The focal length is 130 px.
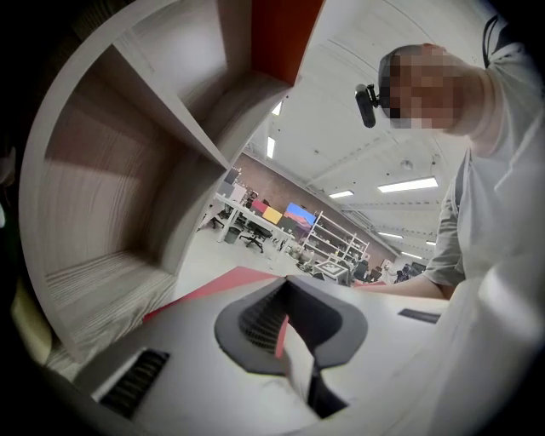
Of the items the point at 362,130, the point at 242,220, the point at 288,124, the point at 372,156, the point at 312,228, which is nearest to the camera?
the point at 362,130

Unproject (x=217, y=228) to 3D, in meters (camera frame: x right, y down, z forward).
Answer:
(-1.329, 0.285, 2.640)

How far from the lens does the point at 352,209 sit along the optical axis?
3.865 m

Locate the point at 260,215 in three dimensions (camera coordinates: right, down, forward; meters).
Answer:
(-0.288, 0.004, 2.008)

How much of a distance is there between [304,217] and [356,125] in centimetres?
284.6

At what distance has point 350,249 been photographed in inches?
154.25

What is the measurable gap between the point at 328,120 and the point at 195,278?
288.4 cm

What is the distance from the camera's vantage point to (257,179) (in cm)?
404.5

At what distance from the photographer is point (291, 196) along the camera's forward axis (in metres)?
4.071

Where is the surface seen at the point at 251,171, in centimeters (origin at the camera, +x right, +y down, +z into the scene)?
(-88.1, -145.3, 404.7)

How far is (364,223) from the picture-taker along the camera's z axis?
401.3 cm

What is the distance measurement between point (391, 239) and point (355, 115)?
4557mm

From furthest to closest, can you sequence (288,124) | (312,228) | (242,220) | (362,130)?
(312,228)
(242,220)
(288,124)
(362,130)

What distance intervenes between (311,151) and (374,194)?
196.5cm

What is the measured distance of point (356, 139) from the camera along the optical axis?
175.2 centimetres

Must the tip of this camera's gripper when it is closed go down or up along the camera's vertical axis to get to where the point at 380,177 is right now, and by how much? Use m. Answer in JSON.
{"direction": "up", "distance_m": 0.838}

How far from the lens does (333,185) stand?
3.643m

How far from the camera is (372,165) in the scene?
80.03 inches

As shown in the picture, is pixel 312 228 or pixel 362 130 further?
pixel 312 228

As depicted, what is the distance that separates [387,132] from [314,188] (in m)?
2.859

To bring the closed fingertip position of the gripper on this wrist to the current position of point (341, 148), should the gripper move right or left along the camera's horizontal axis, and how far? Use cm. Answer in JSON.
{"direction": "right", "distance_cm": 121.3}

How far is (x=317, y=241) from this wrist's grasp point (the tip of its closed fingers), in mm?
4090

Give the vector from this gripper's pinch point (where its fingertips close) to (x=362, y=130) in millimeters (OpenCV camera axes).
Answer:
(1261, -1343, 1418)

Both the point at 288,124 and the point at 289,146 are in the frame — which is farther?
the point at 289,146

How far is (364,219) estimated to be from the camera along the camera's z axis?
4051mm

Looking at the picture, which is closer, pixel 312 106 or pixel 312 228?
pixel 312 106

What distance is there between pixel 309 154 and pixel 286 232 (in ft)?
6.820
